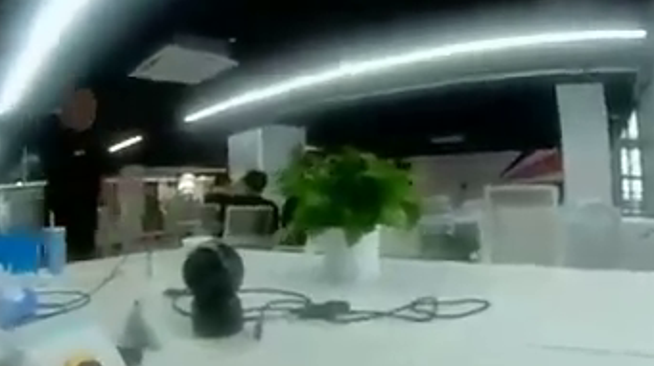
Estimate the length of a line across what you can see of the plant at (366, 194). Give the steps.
True size ≈ 29.1 cm
Opposite edges: (289, 198), (417, 193)
Size in the image = √((417 − 289)² + (198 − 193)²) = 128 px
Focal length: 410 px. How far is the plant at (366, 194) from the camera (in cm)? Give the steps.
Depth = focal length × true size / size in the image = 410 × 29.1 / 128 = 93.2 cm
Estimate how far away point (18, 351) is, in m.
0.116
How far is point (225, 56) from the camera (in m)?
3.381
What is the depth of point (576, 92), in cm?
377.7
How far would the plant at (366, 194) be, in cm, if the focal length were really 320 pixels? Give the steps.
Depth = focal length × true size / size in the image = 320 × 29.1 / 128 = 72.8 cm
